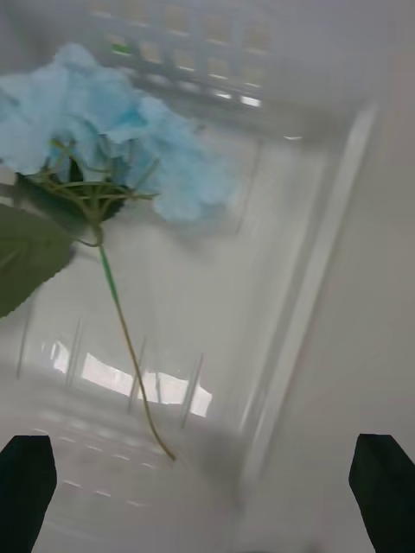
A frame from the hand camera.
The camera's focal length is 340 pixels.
Q1. Camera distance of the blue flower at pixel [104, 139]?
A1. ~21 centimeters

Q2. Which lies at the greater depth: the point at [92, 423] or the point at [110, 543]?
A2. The point at [92, 423]

Q3. i need the depth for the point at [338, 524]
A3. ~30 centimeters

Q4. What's the as-the-crow-flies distance from the point at [92, 423] to the blue flower at pixel [104, 139]?
A4. ~24 centimeters

Q5. Camera-to-point at [209, 403] range?
A5. ~29 centimeters

Q6. Find the depth of the point at [245, 159].
A6. ~27 centimeters

Q7. I need the actual distance from the point at [338, 524] to the point at [209, 403], not the on-screen one.
A7. ~16 centimeters

